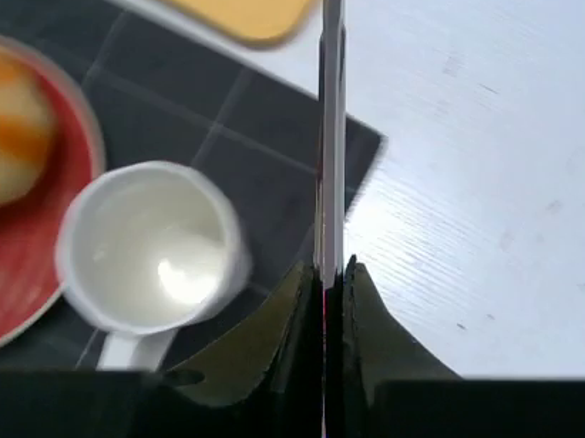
**Question:** The white cup at (150, 255): how wide?
**Answer:** 85 millimetres

**Question:** What's the camera depth reading for the white cup at (150, 255)?
**Answer:** 309 millimetres

